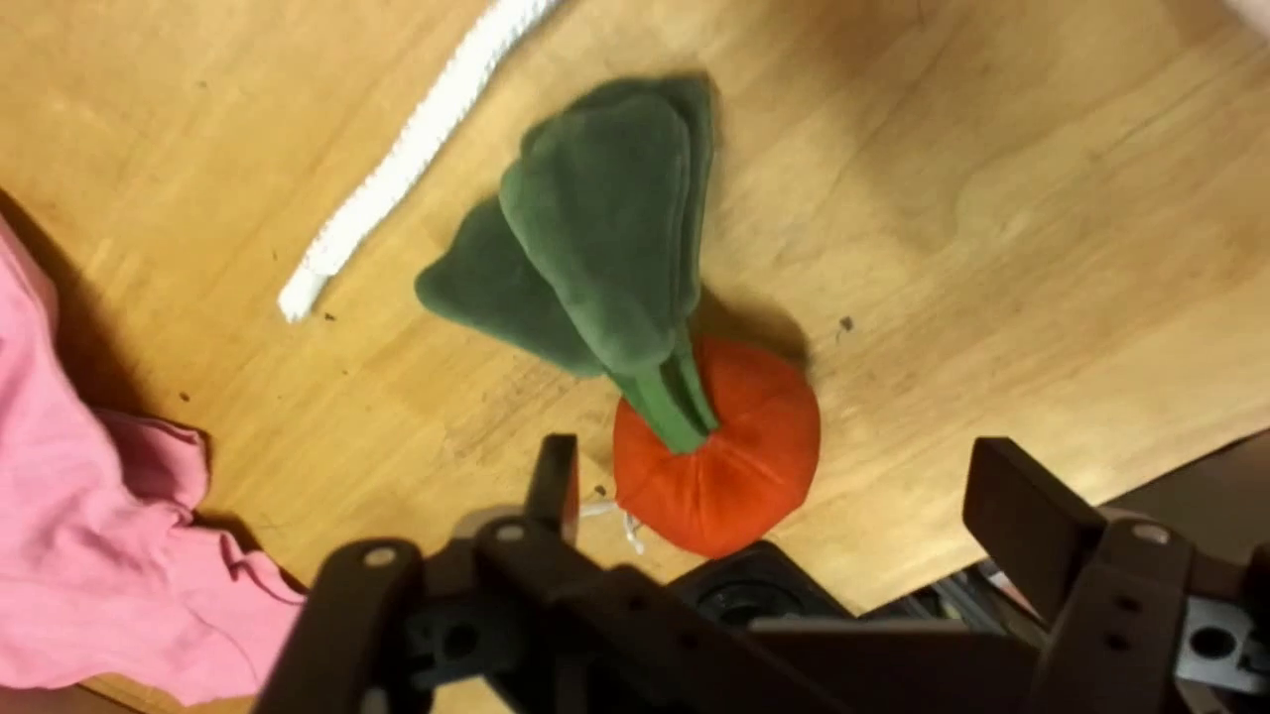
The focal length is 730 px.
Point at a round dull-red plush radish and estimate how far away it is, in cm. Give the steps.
Position in the image: (711, 497)
Edge pixels: (632, 513), (806, 382)
Span in pixels = √((806 − 632)² + (513 − 382)²) = 218 px
Actual span ≈ 8.2 cm
Distance = focal length × actual span / span in pixels = 730 × 8.2 / 218 = 27.5 cm
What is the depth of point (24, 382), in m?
0.303
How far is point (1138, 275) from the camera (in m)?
0.265
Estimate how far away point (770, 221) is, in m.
0.266
